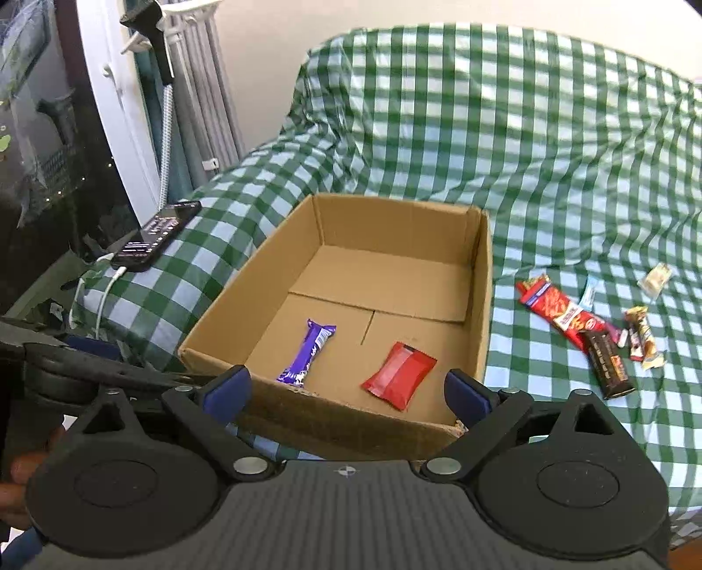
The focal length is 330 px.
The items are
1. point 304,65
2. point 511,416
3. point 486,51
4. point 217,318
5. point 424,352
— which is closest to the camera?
point 511,416

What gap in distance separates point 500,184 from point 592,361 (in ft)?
1.242

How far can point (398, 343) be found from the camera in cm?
39.5

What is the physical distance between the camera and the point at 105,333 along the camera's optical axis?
32.3 cm

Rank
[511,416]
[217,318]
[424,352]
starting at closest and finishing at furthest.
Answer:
[511,416], [217,318], [424,352]

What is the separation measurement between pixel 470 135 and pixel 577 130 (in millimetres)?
255

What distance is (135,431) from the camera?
0.061 metres

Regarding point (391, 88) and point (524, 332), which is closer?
point (524, 332)

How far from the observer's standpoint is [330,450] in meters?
0.309

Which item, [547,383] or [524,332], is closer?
[547,383]

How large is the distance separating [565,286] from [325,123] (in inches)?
24.79

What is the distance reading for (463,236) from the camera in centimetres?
47.3

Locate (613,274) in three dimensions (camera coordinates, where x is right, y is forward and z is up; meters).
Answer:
(0.505, 0.473, 0.034)

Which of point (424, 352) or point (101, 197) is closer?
point (424, 352)

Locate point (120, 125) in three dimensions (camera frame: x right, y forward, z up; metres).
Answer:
(-0.780, 0.818, 0.574)

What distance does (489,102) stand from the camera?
0.579 meters

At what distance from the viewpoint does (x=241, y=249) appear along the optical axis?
0.450 meters

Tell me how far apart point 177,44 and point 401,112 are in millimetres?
616

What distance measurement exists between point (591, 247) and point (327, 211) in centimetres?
50.4

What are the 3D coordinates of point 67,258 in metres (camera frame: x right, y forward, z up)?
(-1.905, 1.614, 0.235)

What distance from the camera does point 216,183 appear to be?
0.529 metres

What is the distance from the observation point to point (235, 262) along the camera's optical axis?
1.449 ft

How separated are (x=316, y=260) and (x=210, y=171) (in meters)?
0.561
